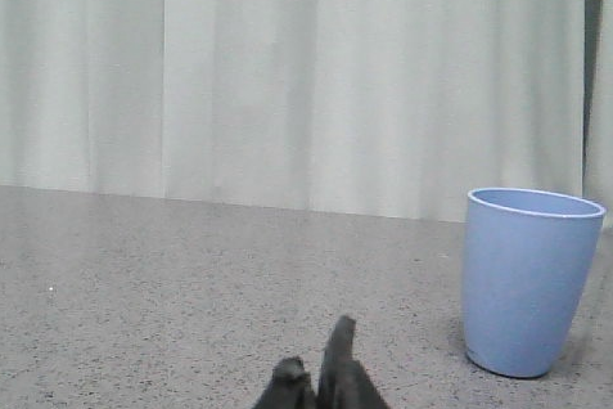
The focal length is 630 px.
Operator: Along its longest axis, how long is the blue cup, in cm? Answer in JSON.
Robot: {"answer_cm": 12.0}
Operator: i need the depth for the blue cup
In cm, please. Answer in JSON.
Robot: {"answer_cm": 35.6}
